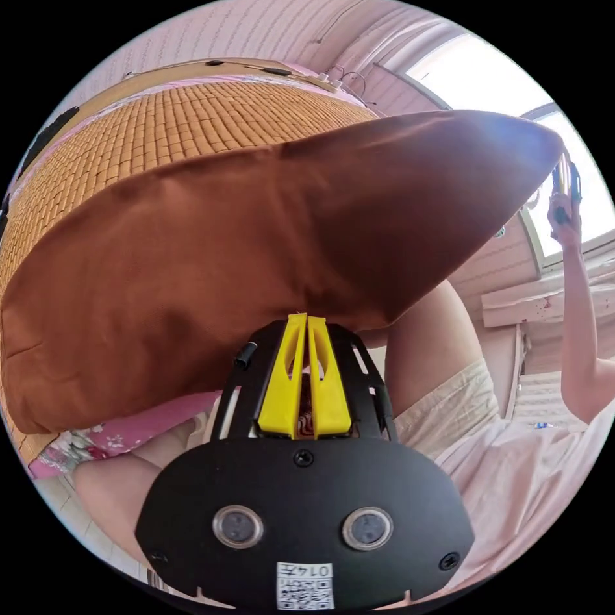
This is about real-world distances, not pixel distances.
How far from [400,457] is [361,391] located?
3.3cm

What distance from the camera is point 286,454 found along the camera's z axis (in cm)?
4.4

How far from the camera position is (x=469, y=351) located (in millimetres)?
225

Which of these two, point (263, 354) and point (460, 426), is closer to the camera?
point (263, 354)

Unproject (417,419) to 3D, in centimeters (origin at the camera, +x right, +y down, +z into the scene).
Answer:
(15.3, 15.3, 19.6)

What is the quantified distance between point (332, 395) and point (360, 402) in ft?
0.039

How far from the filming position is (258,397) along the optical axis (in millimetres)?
67

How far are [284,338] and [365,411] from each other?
0.057 meters

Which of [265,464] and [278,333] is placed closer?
[265,464]

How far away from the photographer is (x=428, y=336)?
0.884 ft

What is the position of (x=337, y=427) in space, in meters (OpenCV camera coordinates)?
(0.011, 0.044, 0.058)

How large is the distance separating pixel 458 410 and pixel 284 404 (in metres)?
0.260

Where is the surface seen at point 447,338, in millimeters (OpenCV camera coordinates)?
(234, 49, 249)

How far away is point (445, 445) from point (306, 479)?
233mm

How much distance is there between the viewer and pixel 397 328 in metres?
0.326

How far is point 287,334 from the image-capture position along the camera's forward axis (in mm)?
103

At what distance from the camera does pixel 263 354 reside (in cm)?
8.8

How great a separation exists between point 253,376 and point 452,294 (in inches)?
15.69

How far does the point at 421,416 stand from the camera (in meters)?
0.196

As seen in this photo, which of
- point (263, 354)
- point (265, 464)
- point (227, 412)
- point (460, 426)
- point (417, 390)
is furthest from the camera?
point (417, 390)

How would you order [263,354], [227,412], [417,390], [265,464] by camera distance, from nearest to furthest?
1. [265,464]
2. [227,412]
3. [263,354]
4. [417,390]

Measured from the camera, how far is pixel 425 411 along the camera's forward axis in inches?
7.77

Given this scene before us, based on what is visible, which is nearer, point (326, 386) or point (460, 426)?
point (326, 386)
